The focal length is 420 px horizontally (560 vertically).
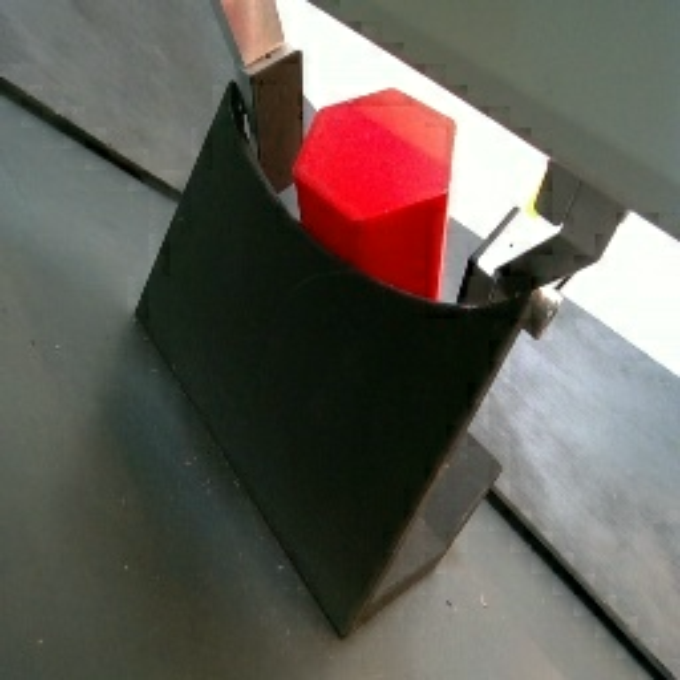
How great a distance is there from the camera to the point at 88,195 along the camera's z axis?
0.232m

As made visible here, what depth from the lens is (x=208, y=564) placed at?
9.2 cm

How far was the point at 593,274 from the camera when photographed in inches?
19.27

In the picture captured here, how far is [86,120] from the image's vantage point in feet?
1.017

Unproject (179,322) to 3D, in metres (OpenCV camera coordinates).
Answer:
(-0.054, -0.005, 0.147)

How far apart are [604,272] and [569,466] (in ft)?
0.871

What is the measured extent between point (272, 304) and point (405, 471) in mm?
54

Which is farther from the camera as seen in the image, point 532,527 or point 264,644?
point 532,527

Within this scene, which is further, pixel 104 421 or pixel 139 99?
pixel 139 99

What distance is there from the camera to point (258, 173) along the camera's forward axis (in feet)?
0.441

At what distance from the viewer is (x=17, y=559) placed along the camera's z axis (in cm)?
6.7

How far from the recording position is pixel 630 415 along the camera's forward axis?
13.05 inches

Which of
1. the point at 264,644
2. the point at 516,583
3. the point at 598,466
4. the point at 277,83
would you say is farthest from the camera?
the point at 598,466

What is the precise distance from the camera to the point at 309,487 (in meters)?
0.112

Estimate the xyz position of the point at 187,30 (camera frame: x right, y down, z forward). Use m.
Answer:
(-0.142, -0.231, 0.406)

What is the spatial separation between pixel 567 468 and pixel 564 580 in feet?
0.206

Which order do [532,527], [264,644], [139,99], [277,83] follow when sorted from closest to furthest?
[264,644] → [277,83] → [532,527] → [139,99]

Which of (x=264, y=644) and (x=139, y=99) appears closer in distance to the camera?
(x=264, y=644)

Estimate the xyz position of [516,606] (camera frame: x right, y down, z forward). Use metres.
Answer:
(0.083, 0.089, 0.184)

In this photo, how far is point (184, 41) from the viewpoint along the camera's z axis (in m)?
0.401

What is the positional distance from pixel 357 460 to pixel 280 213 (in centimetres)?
6.0

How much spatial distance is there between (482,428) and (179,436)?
0.259 meters

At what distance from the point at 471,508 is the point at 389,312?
0.099 m
